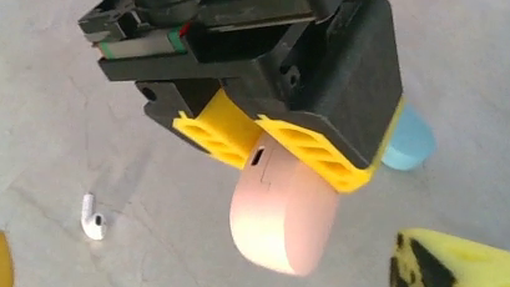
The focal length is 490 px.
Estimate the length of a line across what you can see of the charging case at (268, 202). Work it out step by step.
Actual span ≈ 3.7 cm
Edges: (234, 188), (331, 228)
Span in the image = √((331 - 234)² + (228 - 188)²) = 105 px
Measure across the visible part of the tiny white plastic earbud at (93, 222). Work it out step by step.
Actual span ≈ 3.0 cm
Edges: (93, 195), (93, 240)
Span in the image = 240 - 195 = 45 px
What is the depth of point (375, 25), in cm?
14.8
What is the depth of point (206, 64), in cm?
13.4
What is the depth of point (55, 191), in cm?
31.7
